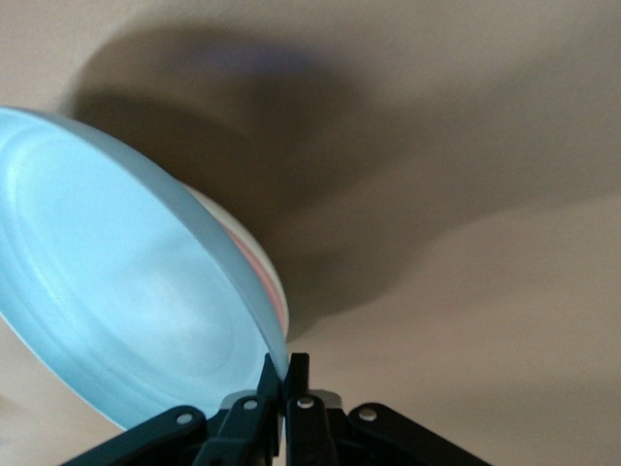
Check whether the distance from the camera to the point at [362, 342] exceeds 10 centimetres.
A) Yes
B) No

A) Yes

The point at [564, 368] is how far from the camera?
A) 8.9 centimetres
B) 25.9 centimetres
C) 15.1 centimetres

B) 25.9 centimetres

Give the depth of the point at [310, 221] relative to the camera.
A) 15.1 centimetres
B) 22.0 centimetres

B) 22.0 centimetres

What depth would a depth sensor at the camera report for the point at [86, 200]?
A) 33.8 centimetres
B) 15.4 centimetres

B) 15.4 centimetres

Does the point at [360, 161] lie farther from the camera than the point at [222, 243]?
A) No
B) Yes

B) Yes

